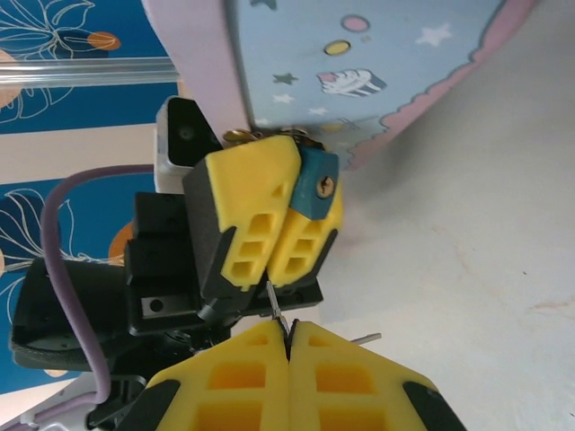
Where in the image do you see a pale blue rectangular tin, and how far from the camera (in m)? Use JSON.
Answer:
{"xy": [377, 54], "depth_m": 0.082}

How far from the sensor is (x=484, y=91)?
14.5cm

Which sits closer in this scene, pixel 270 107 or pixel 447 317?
pixel 270 107

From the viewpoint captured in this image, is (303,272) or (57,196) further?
(57,196)

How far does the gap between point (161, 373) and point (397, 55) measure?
0.086m

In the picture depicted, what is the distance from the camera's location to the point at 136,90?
2.672 feet

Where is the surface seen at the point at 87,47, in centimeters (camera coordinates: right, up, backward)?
(-40.9, 34.7, -72.4)

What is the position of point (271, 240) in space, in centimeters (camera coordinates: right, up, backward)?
(-0.5, -1.0, -14.1)

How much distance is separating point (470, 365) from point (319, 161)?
0.439ft

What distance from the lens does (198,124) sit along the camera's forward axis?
0.678ft

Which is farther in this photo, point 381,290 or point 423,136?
point 381,290

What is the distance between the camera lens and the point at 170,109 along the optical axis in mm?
200

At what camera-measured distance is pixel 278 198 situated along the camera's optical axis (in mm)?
129

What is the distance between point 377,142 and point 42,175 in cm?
81.9

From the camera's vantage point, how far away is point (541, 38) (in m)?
0.119

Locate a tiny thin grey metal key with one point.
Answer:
(276,308)

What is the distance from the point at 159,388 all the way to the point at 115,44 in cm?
84.3

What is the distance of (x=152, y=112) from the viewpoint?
0.815 metres

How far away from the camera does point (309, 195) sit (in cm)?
12.5
